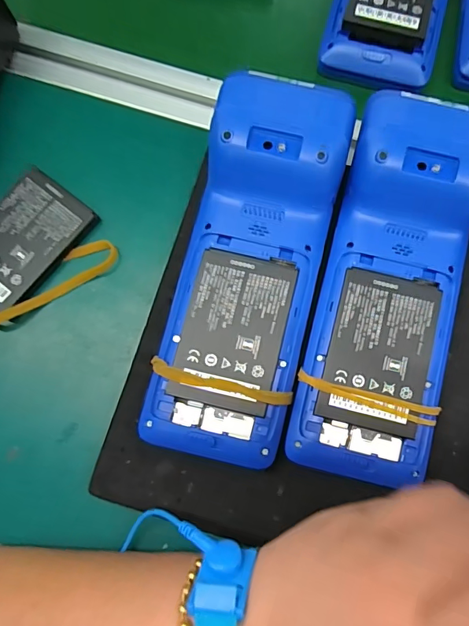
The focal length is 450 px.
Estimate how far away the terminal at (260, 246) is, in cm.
26.3
